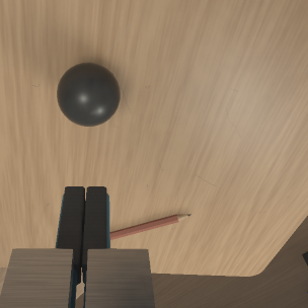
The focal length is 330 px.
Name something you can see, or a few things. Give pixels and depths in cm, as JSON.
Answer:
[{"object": "ball", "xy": [88, 94], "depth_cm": 19.6}, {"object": "pencil", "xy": [148, 226], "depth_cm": 34.9}]

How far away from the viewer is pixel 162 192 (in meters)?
0.326

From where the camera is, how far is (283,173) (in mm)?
328

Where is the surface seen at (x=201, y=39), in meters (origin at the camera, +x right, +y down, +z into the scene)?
(0.031, -0.077, 0.226)

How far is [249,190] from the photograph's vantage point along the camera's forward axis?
1.113 ft

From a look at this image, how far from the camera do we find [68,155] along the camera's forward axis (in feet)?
0.914

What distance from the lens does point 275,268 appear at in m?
1.917

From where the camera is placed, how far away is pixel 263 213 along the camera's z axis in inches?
14.43

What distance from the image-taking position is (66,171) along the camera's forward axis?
291 mm

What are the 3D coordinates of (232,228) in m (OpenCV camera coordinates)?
(0.084, 0.081, 0.379)

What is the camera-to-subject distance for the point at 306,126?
29.1 cm
